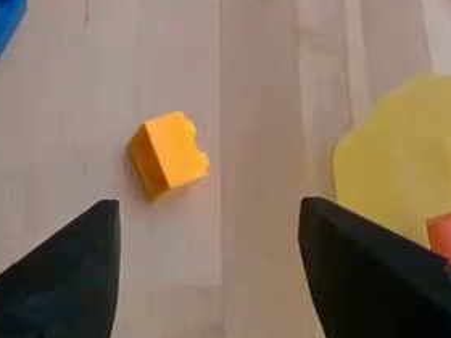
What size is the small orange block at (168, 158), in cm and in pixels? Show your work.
Real size ≈ 3.2 cm
Endpoints: (153, 119), (180, 186)
Size in the image = √((180 − 153)² + (186 − 119)²) = 72 px
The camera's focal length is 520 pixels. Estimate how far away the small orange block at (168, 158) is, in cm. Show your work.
Distance from the camera = focal length × real size ÷ size in the image = 520 × 3.2 ÷ 72 = 23.1 cm
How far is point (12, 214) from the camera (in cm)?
23.4
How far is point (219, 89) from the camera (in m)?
0.281
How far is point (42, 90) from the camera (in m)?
0.255
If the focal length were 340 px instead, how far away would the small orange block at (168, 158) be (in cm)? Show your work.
Distance from the camera = focal length × real size ÷ size in the image = 340 × 3.2 ÷ 72 = 15.1 cm
